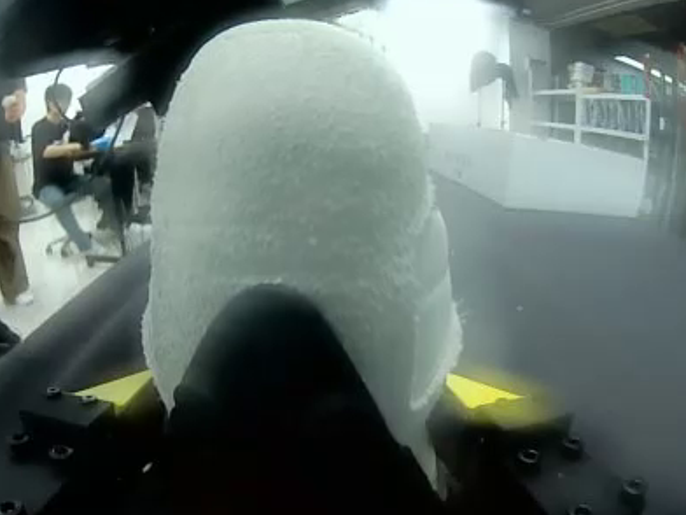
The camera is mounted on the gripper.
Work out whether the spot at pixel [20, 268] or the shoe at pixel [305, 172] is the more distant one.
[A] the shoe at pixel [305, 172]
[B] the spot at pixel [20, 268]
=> B
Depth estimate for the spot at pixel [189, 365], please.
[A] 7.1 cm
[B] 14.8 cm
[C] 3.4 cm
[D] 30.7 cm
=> A
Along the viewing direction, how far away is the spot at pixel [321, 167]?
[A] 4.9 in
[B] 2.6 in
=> B
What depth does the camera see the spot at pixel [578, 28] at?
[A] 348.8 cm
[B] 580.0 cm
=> A
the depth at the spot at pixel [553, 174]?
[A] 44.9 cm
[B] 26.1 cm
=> A
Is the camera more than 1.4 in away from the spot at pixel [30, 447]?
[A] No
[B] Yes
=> B
